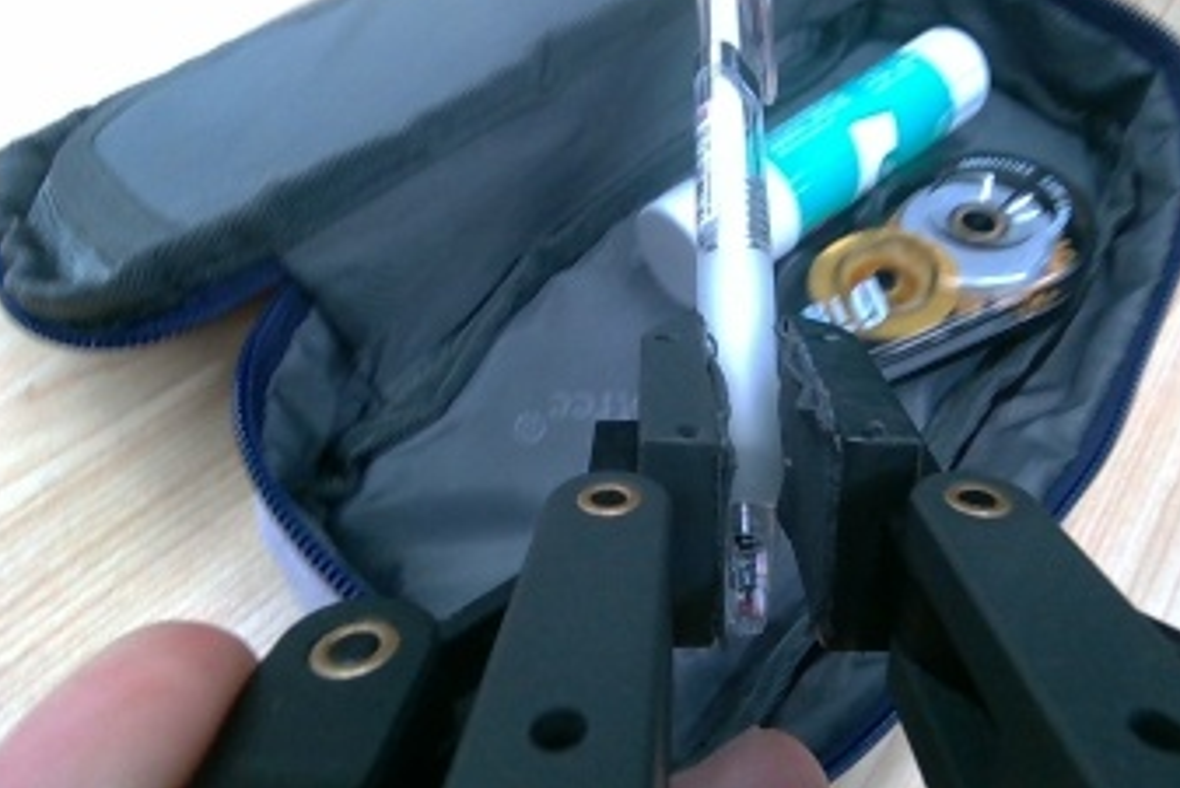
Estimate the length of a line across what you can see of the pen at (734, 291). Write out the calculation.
Physical span ≈ 1.0 cm
Opposite edges: (698, 293), (771, 291)
Span in pixels = sqrt((771 - 698)^2 + (293 - 291)^2) = 73 px
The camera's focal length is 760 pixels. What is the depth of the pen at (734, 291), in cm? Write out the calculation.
Depth = focal length * physical span / span in pixels = 760 * 1.0 / 73 = 10.4 cm
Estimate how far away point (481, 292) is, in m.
0.16
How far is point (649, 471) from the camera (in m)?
0.08
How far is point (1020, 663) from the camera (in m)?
0.05
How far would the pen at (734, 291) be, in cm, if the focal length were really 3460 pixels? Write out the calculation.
Depth = focal length * physical span / span in pixels = 3460 * 1.0 / 73 = 47.4 cm
